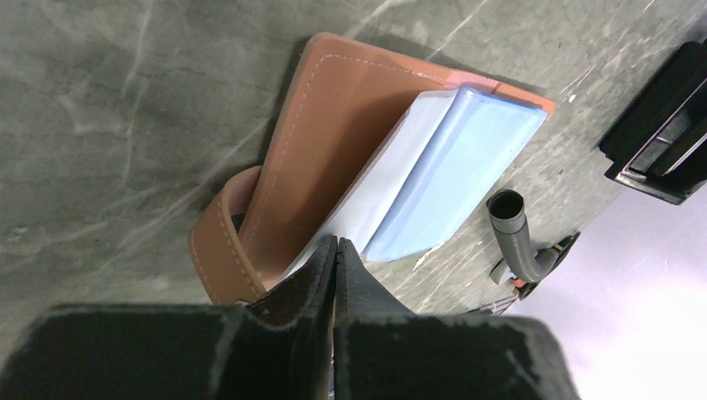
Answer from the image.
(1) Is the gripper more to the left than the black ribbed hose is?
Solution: yep
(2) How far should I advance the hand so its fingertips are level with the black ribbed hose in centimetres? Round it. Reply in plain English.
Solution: Along where the gripper points, the separation between its tips and the black ribbed hose is 8 cm.
